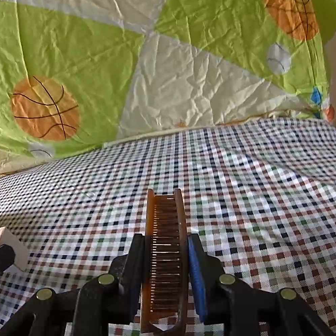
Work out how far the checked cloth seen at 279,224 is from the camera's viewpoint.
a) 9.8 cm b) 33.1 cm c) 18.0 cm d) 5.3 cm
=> c
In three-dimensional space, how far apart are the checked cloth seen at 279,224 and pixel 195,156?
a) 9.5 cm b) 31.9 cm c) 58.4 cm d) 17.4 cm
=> d
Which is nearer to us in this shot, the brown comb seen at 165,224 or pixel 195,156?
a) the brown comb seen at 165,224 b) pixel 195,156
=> a
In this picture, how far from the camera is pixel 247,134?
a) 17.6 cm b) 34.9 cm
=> b
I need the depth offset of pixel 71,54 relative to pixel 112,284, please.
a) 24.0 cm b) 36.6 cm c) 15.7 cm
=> a
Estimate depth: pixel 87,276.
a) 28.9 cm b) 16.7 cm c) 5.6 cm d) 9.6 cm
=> b
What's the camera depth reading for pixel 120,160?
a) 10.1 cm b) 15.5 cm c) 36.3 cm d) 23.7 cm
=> c
